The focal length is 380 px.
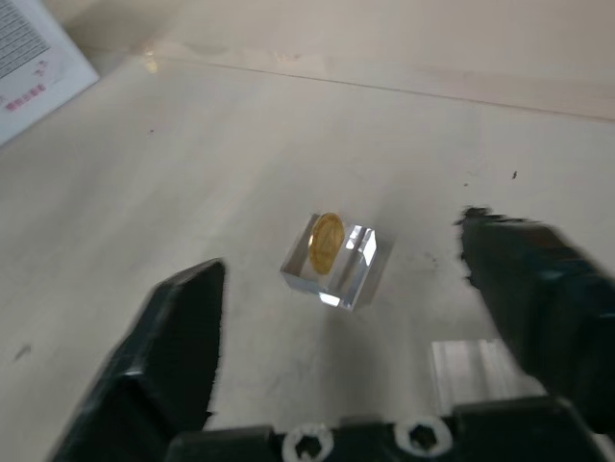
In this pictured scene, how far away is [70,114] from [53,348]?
6.38 inches

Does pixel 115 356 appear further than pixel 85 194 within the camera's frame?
No

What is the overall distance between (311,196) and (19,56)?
0.747 ft

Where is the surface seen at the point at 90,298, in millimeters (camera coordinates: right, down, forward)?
(-91, 29, 161)

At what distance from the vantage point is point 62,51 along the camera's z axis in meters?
0.259

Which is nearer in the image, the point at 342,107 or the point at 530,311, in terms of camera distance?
the point at 530,311

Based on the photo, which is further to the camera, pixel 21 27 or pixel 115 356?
pixel 21 27

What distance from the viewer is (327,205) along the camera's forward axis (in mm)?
174

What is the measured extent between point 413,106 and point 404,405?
0.494 ft

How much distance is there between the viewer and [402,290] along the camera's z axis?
0.479ft

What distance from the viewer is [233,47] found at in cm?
25.9

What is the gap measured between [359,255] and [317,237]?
25mm

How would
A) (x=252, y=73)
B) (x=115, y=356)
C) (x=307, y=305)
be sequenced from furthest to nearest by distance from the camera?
(x=252, y=73), (x=307, y=305), (x=115, y=356)

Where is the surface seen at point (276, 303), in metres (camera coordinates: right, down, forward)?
(-0.011, 0.029, 0.150)

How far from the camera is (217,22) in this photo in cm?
28.0

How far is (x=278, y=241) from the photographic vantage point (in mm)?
167

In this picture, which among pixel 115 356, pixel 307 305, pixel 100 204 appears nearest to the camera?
pixel 115 356

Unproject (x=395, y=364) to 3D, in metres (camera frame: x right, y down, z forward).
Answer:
(0.032, 0.046, 0.131)

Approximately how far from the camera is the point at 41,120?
24.2 centimetres

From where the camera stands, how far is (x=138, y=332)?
66 mm

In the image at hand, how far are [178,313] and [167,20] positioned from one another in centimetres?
29.2

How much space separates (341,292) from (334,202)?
0.047 m

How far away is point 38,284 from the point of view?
6.62 inches
